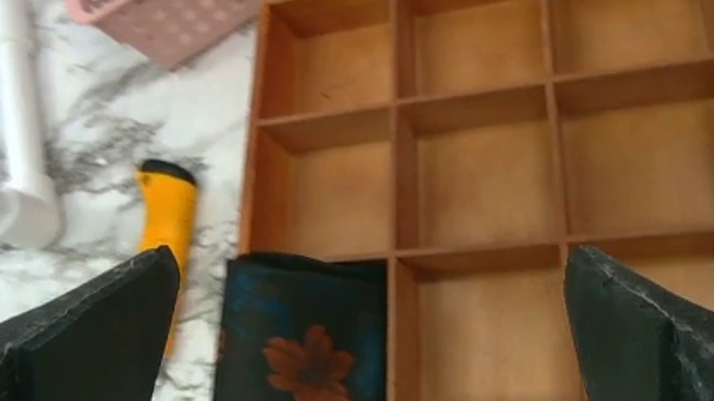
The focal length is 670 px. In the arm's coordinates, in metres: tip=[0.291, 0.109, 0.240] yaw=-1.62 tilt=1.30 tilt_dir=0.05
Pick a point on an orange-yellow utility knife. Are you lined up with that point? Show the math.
Orange-yellow utility knife: pixel (168, 185)
Where the gripper would land if it went straight down: (524, 381)
Gap right in the image ~ -0.210 m
Gap up in the image ~ 0.127 m
Image right, in the arm's axes = (cos(yaw), sin(yaw)) = (cos(-1.62), sin(-1.62)) = (-0.049, -0.999)
Image up, in the arm's axes = (-sin(yaw), cos(yaw)) = (0.999, -0.049)
Move = gap right * image right + gap up * image up = -0.210 * (-0.049, -0.999) + 0.127 * (0.999, -0.049) = (0.137, 0.204) m
Target = tip + move = (0.291, 0.109) + (0.137, 0.204) = (0.428, 0.313) m
Length of the move = sqrt(0.137**2 + 0.204**2) = 0.246 m
Lined up (within 0.02 m)? 0.246 >= 0.02, so no
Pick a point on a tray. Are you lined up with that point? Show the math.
Tray: pixel (692, 95)
Where the gripper would land if it went straight down: (524, 381)
Gap right in the image ~ 0.103 m
Gap up in the image ~ 0.139 m
Image right, in the arm's axes = (cos(yaw), sin(yaw)) = (cos(-1.62), sin(-1.62)) = (-0.049, -0.999)
Image up, in the arm's axes = (-sin(yaw), cos(yaw)) = (0.999, -0.049)
Move = gap right * image right + gap up * image up = 0.103 * (-0.049, -0.999) + 0.139 * (0.999, -0.049) = (0.134, -0.110) m
Target = tip + move = (0.291, 0.109) + (0.134, -0.110) = (0.425, -0.001) m
Length of the move = sqrt(0.134**2 + (-0.110)**2) = 0.173 m
Lined up (within 0.02 m)? 0.173 >= 0.02, so no
